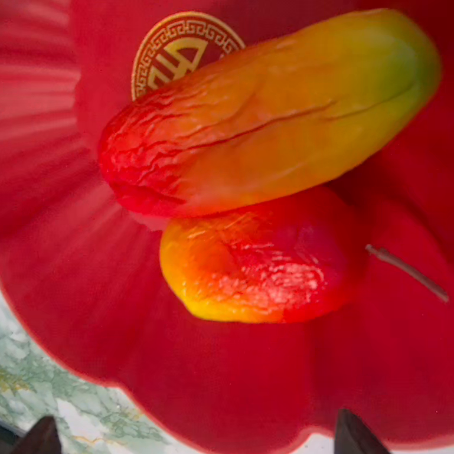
If the camera swivels sideways, in which direction, right or left, does the red flower-shaped plate seen at (38,245) get centred before it is lost?
Left.
Moving your eyes downward from the top of the picture, which do you hit first: the long fruit seen at (271,112) or the small fruit seen at (259,260)?
The long fruit.
If the image were rotated by four quarter turns, would the red flower-shaped plate seen at (38,245) sit on the left or right?
Left.
